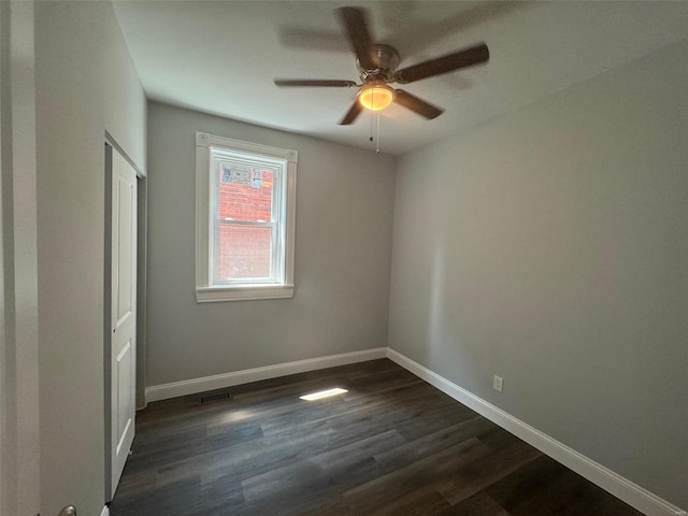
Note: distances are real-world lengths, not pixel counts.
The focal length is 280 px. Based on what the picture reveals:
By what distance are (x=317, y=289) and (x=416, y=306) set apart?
3.74 ft

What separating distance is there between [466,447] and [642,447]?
97 cm

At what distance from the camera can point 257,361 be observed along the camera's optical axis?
284 cm

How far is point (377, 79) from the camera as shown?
62.8 inches

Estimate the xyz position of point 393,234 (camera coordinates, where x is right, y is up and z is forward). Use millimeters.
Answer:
(632, 292, 3488)

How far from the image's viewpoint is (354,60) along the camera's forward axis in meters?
1.71

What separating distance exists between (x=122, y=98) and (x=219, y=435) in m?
2.29

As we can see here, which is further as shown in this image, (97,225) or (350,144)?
(350,144)

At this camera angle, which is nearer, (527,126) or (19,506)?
(19,506)

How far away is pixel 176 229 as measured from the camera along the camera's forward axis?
8.00 ft

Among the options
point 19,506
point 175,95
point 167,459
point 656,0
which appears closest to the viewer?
point 19,506

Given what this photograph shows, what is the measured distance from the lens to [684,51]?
4.71 feet

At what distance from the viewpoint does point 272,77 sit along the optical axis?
6.24 feet

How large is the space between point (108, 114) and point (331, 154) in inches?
81.2

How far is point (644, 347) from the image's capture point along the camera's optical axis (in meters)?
1.56

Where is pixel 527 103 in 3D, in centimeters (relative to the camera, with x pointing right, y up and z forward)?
(140, 118, 211)

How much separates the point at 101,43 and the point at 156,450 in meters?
2.38

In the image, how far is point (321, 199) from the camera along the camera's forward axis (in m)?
3.05

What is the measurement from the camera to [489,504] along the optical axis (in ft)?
5.20

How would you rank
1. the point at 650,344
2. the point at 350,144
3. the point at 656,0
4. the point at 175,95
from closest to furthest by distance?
the point at 656,0, the point at 650,344, the point at 175,95, the point at 350,144

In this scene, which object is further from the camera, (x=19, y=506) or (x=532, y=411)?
(x=532, y=411)

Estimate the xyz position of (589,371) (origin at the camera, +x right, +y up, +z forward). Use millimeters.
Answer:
(1588, -733, 1784)

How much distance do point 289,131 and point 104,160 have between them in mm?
1786
